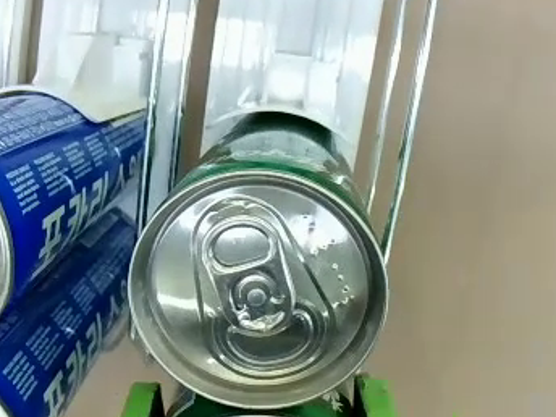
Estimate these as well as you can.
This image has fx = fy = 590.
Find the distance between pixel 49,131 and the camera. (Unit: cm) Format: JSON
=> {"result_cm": 14.8}
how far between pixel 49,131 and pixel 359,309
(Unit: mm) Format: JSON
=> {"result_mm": 93}
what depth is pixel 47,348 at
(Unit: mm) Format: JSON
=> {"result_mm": 152}
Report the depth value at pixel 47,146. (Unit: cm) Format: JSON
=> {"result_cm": 14.2}
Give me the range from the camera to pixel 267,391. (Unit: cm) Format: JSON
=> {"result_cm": 12.0}
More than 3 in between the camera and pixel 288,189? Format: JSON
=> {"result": true}
